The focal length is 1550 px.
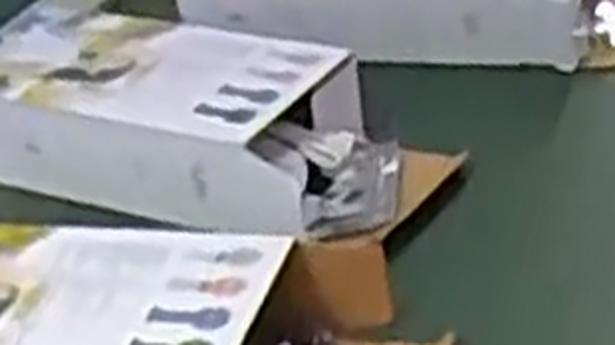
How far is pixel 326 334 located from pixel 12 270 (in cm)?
12.4

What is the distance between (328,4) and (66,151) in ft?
0.53

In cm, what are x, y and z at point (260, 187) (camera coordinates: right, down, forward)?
(-2.0, 0.6, 68.3)

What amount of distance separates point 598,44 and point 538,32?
3.5 cm

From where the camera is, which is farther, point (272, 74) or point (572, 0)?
point (572, 0)

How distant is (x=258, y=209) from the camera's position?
0.69 metres

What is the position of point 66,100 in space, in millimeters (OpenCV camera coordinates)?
(-111, -34, 728)

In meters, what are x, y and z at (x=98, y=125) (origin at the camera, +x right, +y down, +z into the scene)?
(-0.094, -0.021, 0.711)

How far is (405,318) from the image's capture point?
0.62 m

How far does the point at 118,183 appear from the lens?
720mm

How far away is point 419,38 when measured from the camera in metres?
0.80

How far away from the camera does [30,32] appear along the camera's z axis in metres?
0.80

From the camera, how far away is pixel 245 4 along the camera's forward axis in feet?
2.70

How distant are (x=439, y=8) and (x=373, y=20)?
3.5 centimetres

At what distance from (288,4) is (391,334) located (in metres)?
0.25

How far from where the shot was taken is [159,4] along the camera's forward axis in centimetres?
84.1

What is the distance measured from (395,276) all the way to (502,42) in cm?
19.7

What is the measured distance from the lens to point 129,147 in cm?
70.6

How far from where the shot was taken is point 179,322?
566 millimetres
